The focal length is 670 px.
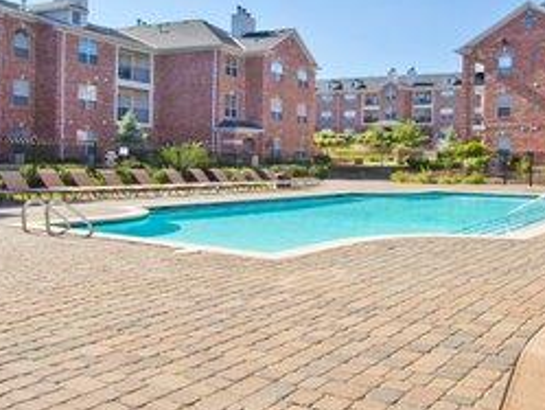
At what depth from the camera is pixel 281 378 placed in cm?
441

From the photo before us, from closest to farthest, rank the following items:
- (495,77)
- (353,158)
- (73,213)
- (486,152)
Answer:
(73,213), (486,152), (495,77), (353,158)

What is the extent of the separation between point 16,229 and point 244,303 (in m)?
7.50

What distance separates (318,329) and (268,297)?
1.26 metres

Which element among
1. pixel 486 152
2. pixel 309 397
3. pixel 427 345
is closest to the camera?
pixel 309 397

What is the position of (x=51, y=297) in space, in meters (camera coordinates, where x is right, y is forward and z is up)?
(-2.16, 6.76, -0.89)

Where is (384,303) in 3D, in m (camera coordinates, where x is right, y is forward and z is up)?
(1.08, 6.44, -0.94)

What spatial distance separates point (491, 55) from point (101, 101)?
25.0 metres

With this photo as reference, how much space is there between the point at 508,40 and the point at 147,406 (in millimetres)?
43630

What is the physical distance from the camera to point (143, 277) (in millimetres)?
7778

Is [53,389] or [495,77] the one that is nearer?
[53,389]

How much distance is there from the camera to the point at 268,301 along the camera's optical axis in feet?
21.4

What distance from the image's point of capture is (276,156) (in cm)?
4205

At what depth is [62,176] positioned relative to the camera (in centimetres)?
2213

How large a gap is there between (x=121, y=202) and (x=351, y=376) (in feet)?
48.8

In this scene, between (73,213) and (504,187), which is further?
(504,187)

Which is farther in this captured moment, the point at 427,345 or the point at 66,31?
the point at 66,31

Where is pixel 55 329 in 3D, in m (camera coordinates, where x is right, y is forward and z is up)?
(-1.73, 5.54, -0.99)

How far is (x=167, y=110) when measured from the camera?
144ft

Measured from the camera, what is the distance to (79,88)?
37.4m

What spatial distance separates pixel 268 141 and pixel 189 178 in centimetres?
2044

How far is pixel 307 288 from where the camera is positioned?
7141 millimetres

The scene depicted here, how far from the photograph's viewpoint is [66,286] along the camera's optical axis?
23.9 ft
